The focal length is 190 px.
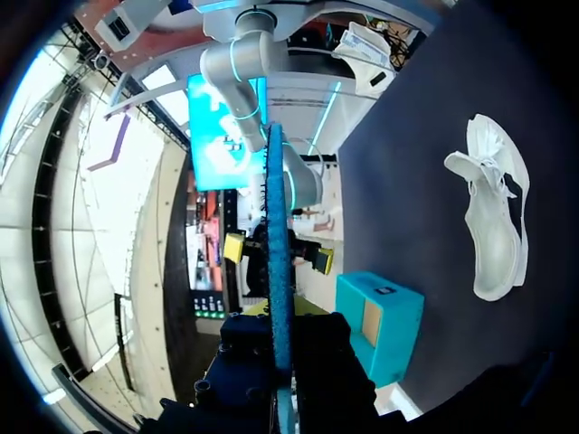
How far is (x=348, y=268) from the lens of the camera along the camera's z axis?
947 millimetres

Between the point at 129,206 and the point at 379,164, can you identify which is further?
the point at 129,206

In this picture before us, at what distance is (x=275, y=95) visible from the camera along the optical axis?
10.288 feet

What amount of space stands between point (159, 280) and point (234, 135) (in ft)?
16.27

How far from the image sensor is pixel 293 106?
351.6 cm

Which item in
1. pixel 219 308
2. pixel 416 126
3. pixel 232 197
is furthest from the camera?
pixel 232 197

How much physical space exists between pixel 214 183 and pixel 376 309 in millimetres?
1504

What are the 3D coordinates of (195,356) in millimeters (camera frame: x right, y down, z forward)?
(-3578, 5278, 5466)

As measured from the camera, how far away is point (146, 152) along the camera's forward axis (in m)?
3.89

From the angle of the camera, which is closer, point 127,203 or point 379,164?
point 379,164

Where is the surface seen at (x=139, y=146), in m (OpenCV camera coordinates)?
(-3.838, -1.967, 3.588)

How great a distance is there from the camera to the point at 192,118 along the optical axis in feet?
4.12

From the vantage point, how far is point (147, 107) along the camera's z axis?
3210 millimetres

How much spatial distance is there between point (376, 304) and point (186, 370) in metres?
7.91

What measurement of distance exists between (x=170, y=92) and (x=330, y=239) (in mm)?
4042

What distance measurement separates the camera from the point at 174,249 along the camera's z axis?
5.28 meters

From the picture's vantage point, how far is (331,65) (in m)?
1.48
